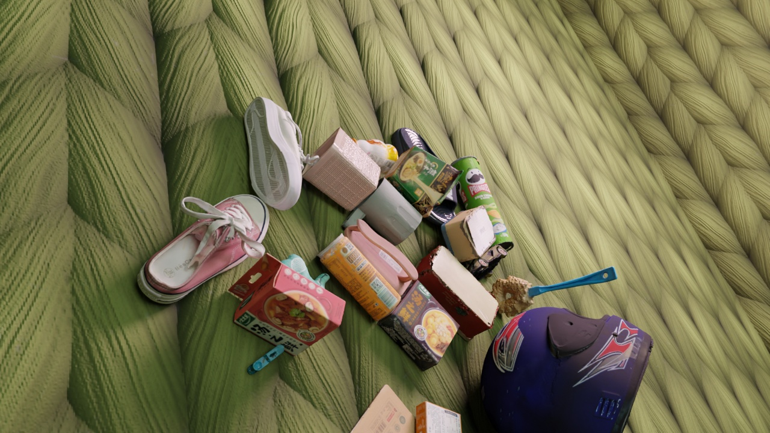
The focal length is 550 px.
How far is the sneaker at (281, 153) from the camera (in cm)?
91.4
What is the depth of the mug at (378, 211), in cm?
100.9
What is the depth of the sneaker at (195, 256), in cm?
74.3
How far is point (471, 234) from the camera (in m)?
1.087
